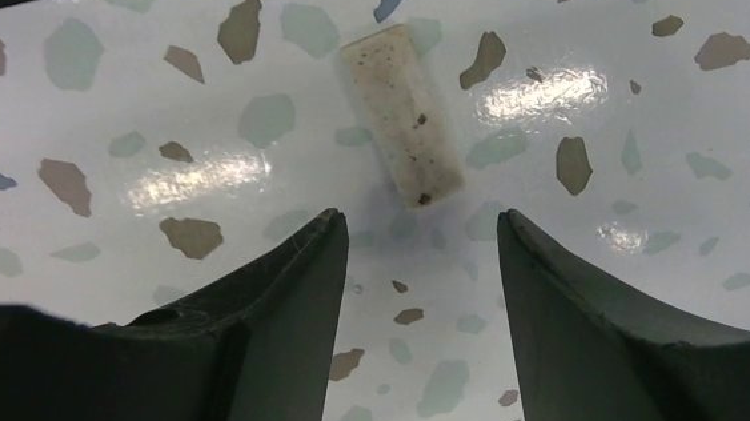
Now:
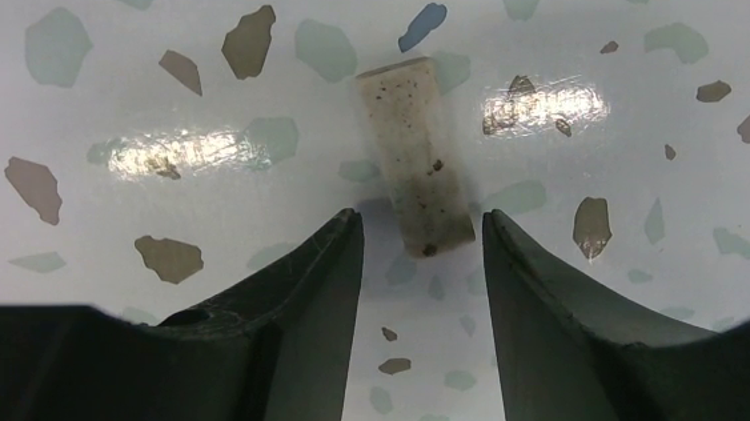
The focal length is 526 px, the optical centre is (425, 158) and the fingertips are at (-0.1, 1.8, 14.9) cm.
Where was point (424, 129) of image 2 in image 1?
[405, 88]
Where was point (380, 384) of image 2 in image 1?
[397, 335]
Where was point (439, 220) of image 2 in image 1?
[430, 170]
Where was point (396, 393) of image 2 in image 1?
[413, 343]
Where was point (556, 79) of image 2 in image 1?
[520, 31]
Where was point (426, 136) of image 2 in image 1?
[408, 93]
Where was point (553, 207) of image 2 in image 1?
[535, 149]
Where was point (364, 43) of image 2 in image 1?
[343, 18]
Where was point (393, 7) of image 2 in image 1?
out of view
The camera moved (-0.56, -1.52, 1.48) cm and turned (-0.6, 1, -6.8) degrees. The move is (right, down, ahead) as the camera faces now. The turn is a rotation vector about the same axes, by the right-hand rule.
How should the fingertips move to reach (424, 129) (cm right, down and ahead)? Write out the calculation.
Same point in image 1: (405, 88)
Lens distortion: small
Without the rotation = (405, 88) rotated by (0.6, -1, 6.8) degrees = (405, 80)
Parallax in y = 80 − 129 = -49 px
Pixels from centre = 80 − 158 = -78 px
Depth = (focal length × move down − pixels from centre × move ahead) / parallax = (526 × (-1.52) − (-78) × 1.48) / (-49) = (-799.52 − (-115.44)) / (-49) = -684.08 / (-49) = 14.0 cm
Right of the camera = (x − centre x) × depth / focal length = (424 − 425) × 14.0 / 526 = 0.0 cm
Down from the camera = (y − centre y) × depth / focal length = (129 − 158) × 14.0 / 526 = -0.8 cm
From the fingertips = (right, down, depth) − fingertips = (0.0, -0.8, 14.0) − (-0.1, 1.8, 14.9) = (0.1, -2.6, -0.9) cm
Is that point where the fingertips would close? no
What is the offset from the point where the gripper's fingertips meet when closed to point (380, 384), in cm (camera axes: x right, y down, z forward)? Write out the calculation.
Same point in image 1: (397, 335)
Lens distortion: small
Without the rotation = (397, 335) rotated by (0.6, -1, 6.8) degrees = (368, 324)
Parallax in y = 324 − 384 = -60 px
Pixels from centre = 324 − 158 = 166 px
Depth = (focal length × move down − pixels from centre × move ahead) / parallax = (526 × (-1.52) − 166 × 1.48) / (-60) = (-799.52 − 245.68) / (-60) = -1045.2 / (-60) = 17.4 cm
Right of the camera = (x − centre x) × depth / focal length = (380 − 425) × 17.4 / 526 = -1.5 cm
Down from the camera = (y − centre y) × depth / focal length = (384 − 158) × 17.4 / 526 = 7.5 cm
From the fingertips = (right, down, depth) − fingertips = (-1.5, 7.5, 17.4) − (-0.1, 1.8, 14.9) = (-1.4, 5.7, 2.5) cm
Is that point where the fingertips would close? no
